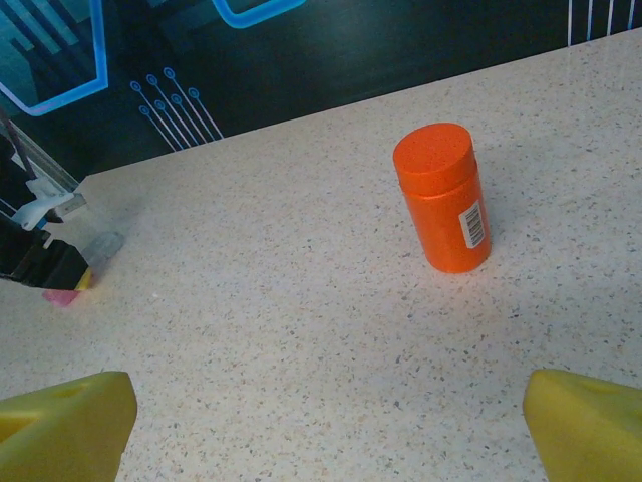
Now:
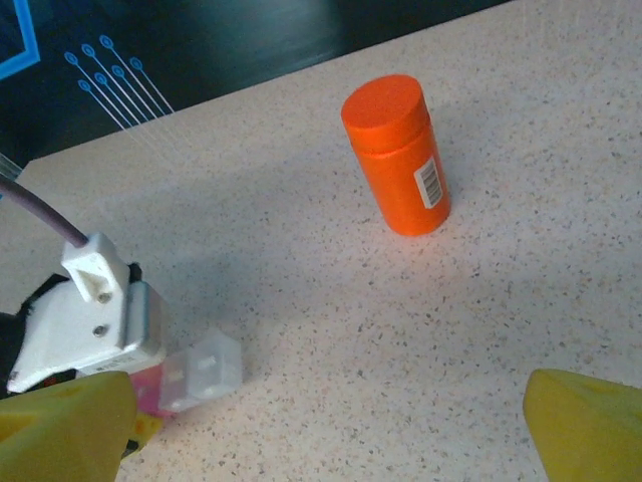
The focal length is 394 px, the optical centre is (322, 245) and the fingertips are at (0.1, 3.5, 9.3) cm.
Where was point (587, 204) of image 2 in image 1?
[630, 254]
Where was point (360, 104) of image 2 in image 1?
[411, 149]
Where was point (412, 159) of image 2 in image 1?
[458, 202]
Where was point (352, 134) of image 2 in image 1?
[402, 176]
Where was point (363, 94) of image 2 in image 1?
[415, 140]
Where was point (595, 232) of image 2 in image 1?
[637, 282]
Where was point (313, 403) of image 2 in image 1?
[349, 429]
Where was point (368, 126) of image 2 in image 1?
[418, 170]
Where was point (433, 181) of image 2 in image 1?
[477, 223]
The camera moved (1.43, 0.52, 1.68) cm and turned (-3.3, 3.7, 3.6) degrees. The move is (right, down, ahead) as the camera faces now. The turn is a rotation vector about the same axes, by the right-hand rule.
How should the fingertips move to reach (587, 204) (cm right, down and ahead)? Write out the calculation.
Match in image 1: (630, 254)
Lens distortion: small
Without the rotation = (630, 254) rotated by (3.3, -3.7, -3.6) degrees = (591, 214)
Shift in y = 214 - 204 = 10 px
Pixels from centre = 214 - 245 = -31 px
Depth = (focal length * move down - pixels from centre * move ahead) / shift = (394 * 0.52 - (-31) * 1.68) / 10 = (204.88 - (-52.08)) / 10 = 256.96 / 10 = 25.7 cm
Right of the camera ~ 17.5 cm
Down from the camera ~ -2.7 cm
Offset = (right, down, depth) - fingertips = (17.5, -2.7, 25.7) - (0.1, 3.5, 9.3) = (17.4, -6.2, 16.4) cm
Between the fingers? no
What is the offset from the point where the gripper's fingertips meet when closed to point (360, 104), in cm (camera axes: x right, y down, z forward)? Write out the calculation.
Match in image 1: (411, 149)
Lens distortion: small
Without the rotation = (411, 149) rotated by (3.3, -3.7, -3.6) degrees = (379, 121)
Shift in x = 379 - 360 = 19 px
Pixels from centre = 379 - 322 = 57 px
Depth = (focal length * move right - pixels from centre * move ahead) / shift = (394 * 1.43 - 57 * 1.68) / 19 = (563.42 - 95.76) / 19 = 467.66 / 19 = 24.6 cm
Right of the camera = (x - centre x) * depth / focal length = (360 - 322) * 24.6 / 394 = 2.4 cm
Down from the camera = (y - centre y) * depth / focal length = (104 - 245) * 24.6 / 394 = -8.8 cm
Offset = (right, down, depth) - fingertips = (2.4, -8.8, 24.6) - (0.1, 3.5, 9.3) = (2.3, -12.3, 15.3) cm
Between the fingers? no
